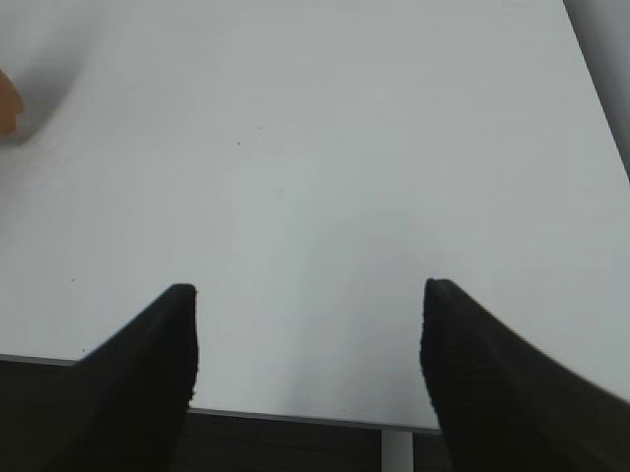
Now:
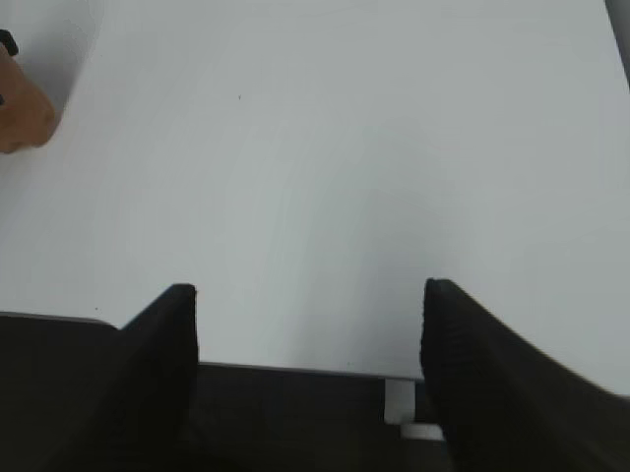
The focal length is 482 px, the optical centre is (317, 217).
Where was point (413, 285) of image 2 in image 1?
[409, 330]
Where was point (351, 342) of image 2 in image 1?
[347, 388]
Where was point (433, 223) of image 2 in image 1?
[427, 270]
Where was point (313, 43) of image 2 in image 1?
[309, 107]
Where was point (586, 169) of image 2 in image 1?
[572, 221]
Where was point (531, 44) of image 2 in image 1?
[511, 110]
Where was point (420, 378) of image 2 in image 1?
[419, 426]
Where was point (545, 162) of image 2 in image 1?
[532, 214]
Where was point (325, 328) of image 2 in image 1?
[319, 374]
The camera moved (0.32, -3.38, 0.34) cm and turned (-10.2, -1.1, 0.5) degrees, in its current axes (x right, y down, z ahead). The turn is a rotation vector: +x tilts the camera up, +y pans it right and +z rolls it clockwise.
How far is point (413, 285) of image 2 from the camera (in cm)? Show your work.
In image 1: (409, 330)
Lens distortion: small
Corrected for the turn = (409, 330) rotated by (10.2, 1.1, -0.5) degrees = (417, 242)
Disparity in y = 242 - 285 = -43 px
Pixels from centre = 242 - 217 = 25 px
Depth = (focal length × move down - pixels from centre × move ahead) / disparity = (482 × (-3.38) - 25 × 0.34) / (-43) = (-1629.16 - 8.5) / (-43) = -1637.66 / (-43) = 38.1 cm
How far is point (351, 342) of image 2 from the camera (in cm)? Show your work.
In image 1: (347, 388)
Lens distortion: small
Corrected for the turn = (347, 388) rotated by (10.2, 1.1, -0.5) degrees = (356, 296)
Disparity in y = 296 - 342 = -46 px
Pixels from centre = 296 - 217 = 79 px
Depth = (focal length × move down - pixels from centre × move ahead) / disparity = (482 × (-3.38) - 79 × 0.34) / (-46) = (-1629.16 - 26.86) / (-46) = -1656.02 / (-46) = 36.0 cm
